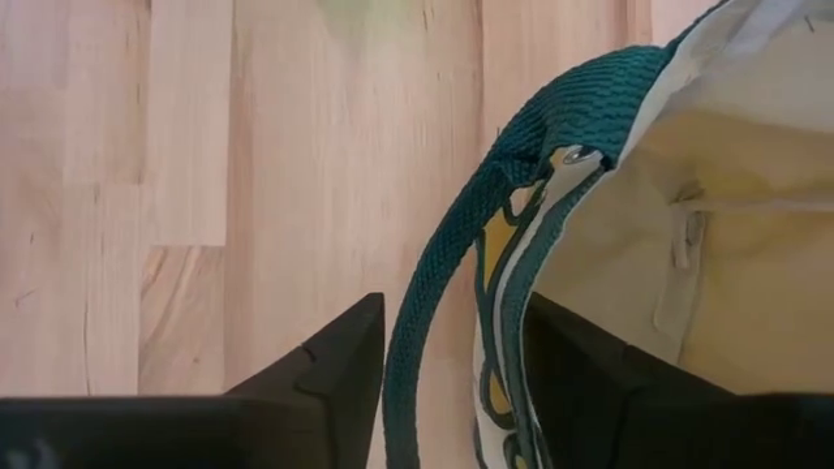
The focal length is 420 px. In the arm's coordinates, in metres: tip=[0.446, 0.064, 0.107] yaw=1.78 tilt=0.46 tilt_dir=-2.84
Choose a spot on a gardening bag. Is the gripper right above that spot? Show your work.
Gardening bag: at (661, 241)
Going straight down, the gripper lands at: (444, 294)
Error right in the image ≈ 0.110 m
Error up in the image ≈ 0.028 m
Image right, in the arm's axes = (cos(yaw), sin(yaw)) = (cos(1.78), sin(1.78)) = (-0.208, 0.978)
Image up, in the arm's axes = (-sin(yaw), cos(yaw)) = (-0.978, -0.208)
Move = error right × image right + error up × image up = 0.110 × (-0.208, 0.978) + 0.028 × (-0.978, -0.208) = (-0.050, 0.102) m
Goal = tip + move = (0.446, 0.064) + (-0.050, 0.102) = (0.396, 0.166) m
Length of the move = √((-0.050)² + 0.102²) = 0.114 m
Lined up (within 0.02 m)? 0.114 ≥ 0.02, so no
